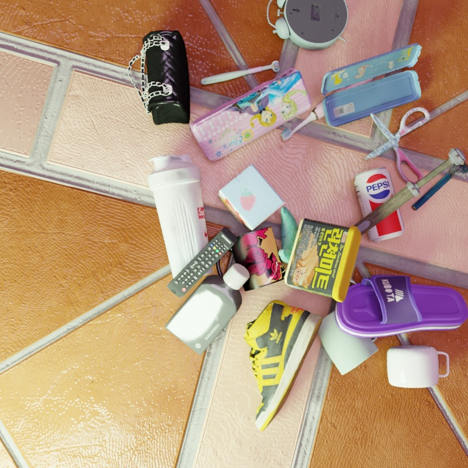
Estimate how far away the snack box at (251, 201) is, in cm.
108.6
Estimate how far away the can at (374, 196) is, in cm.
113.5
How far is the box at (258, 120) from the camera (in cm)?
112.5
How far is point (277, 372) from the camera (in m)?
1.036
